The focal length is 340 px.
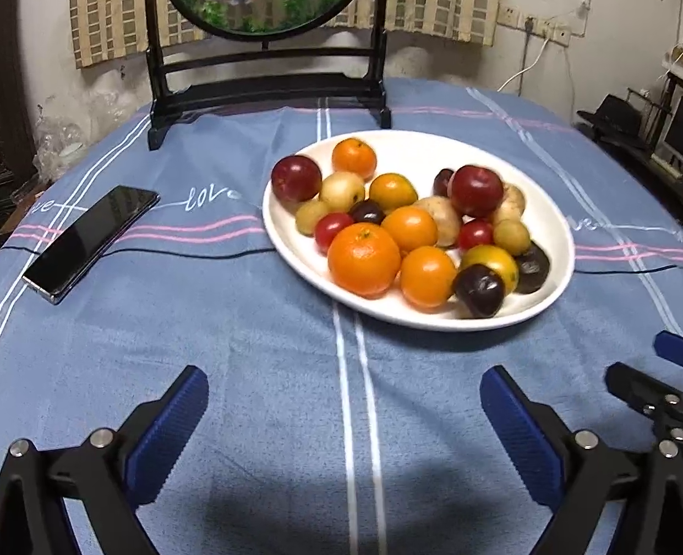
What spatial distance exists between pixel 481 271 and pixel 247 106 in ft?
1.561

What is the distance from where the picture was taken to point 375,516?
0.428ft

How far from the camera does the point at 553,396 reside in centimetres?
17.0

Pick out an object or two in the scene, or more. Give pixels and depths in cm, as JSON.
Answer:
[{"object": "black phone", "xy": [89, 241], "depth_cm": 24.6}, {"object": "white oval plate", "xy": [557, 274], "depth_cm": 21.1}]

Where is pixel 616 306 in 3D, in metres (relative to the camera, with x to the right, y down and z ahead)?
(0.234, 0.026, 0.218)

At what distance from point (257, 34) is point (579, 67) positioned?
1291 mm

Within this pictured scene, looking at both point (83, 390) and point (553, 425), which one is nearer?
point (553, 425)

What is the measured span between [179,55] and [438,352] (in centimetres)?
121.7

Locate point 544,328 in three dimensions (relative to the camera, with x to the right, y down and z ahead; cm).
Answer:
(14.4, 3.7, 20.7)

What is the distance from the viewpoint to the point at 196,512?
12.3 centimetres

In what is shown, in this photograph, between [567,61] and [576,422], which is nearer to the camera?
[576,422]

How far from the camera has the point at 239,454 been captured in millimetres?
148

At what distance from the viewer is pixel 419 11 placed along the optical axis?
76.0cm

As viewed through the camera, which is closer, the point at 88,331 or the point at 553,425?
the point at 553,425

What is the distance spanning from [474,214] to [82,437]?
0.969 feet

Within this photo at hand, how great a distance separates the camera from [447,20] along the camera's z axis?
29.23 inches

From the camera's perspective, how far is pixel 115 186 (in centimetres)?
31.7

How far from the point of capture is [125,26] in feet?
2.256
